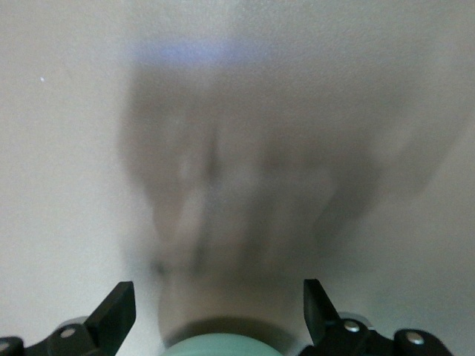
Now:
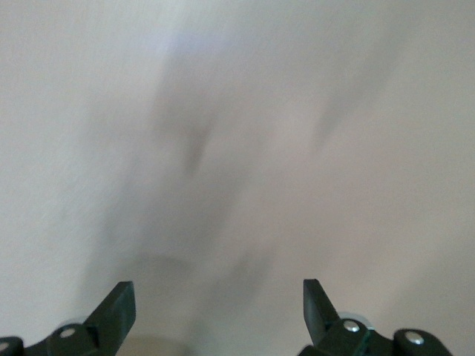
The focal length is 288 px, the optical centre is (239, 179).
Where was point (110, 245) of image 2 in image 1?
[158, 118]
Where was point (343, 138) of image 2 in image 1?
out of view
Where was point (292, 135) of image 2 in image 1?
out of view
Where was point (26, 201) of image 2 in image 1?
[10, 51]
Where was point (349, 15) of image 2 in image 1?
out of view
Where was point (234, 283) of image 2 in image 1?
[396, 175]
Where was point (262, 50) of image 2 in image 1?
out of view
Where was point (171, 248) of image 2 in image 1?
[263, 110]
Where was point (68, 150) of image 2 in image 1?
out of view
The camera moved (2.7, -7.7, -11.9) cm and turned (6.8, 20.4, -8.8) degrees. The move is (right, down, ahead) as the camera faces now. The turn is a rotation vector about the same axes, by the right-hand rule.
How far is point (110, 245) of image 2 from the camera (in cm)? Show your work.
Same point in image 1: (158, 118)
Lens distortion: small
Corrected for the turn = (158, 118) rotated by (-6.8, -20.4, 8.8) degrees = (43, 123)
Disparity in y = 123 − 245 = -122 px
Pixels from centre = 123 − 179 = -56 px
Depth = (focal length × move down − pixels from centre × move ahead) ÷ disparity = (288 × (-7.7) − (-56) × (-11.9)) ÷ (-122) = (-2217.6 − 666.4) ÷ (-122) = -2884 ÷ (-122) = 23.6 cm
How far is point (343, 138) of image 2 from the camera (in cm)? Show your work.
Same point in image 1: out of view, so can't triangulate
Estimated depth ≈ 23.8 cm
